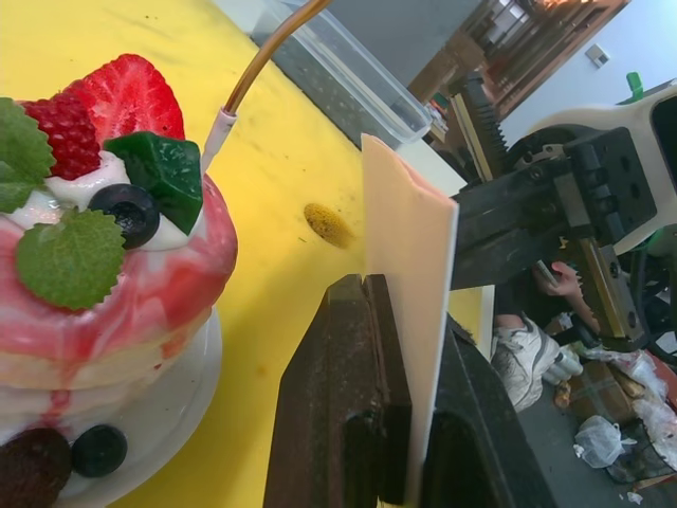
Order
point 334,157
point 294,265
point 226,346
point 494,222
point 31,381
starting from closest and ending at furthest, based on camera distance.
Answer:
point 31,381, point 494,222, point 226,346, point 294,265, point 334,157

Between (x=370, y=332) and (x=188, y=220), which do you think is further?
(x=188, y=220)

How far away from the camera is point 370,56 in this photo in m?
0.480

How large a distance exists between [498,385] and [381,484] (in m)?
0.023

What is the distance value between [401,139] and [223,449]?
0.330 meters

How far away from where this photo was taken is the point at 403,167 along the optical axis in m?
0.070

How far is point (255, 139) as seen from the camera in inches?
11.38

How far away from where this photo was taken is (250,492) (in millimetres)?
145

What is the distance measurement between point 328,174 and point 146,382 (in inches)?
9.51

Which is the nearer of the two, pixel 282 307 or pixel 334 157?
pixel 282 307

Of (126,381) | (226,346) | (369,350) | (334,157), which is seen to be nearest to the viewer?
(369,350)

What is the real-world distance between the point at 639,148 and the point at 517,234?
55mm

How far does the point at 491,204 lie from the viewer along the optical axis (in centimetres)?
13.6

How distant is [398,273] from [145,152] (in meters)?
0.064

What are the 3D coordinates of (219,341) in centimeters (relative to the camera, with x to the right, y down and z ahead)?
(-4.6, 3.2, 15.7)

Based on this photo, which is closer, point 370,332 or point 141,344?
point 370,332

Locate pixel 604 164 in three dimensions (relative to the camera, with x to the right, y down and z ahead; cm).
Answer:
(8.8, -3.1, 13.8)

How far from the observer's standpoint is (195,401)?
0.137 meters

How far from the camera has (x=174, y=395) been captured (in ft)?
0.438

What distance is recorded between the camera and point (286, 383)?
65 millimetres

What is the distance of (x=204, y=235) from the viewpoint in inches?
4.47

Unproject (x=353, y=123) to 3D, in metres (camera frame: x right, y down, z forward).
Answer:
(0.012, -0.130, 0.404)

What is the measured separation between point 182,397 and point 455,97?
0.148 m
